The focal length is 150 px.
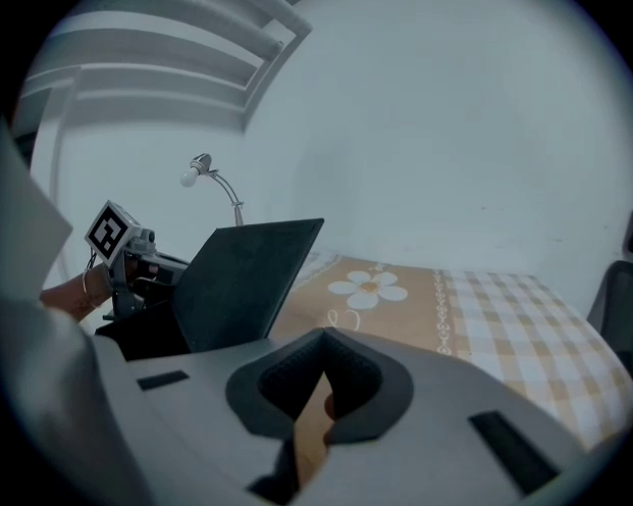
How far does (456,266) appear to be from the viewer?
0.34 meters

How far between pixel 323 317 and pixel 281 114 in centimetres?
80.7

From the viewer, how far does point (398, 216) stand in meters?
0.41

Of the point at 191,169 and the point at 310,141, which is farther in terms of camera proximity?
the point at 310,141

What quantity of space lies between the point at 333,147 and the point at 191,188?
661 mm

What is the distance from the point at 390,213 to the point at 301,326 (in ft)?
1.29

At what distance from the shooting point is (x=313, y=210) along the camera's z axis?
583 millimetres

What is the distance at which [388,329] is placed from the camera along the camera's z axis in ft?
0.67

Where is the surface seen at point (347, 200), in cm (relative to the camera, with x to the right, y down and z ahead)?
(10.3, -17.7, 49.4)

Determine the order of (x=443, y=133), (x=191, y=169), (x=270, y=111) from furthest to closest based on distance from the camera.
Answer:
(x=270, y=111) > (x=191, y=169) > (x=443, y=133)

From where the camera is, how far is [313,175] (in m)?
0.54

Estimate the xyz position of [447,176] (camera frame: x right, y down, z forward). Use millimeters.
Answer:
(349, -203, 304)

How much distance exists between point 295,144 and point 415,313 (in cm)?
68.9

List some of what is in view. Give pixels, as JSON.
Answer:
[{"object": "lid", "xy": [242, 283]}]

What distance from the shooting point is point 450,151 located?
27.9 centimetres

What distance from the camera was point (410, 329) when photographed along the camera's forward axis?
0.640ft

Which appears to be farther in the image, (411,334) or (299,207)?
(299,207)

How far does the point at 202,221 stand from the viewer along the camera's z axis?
639 mm
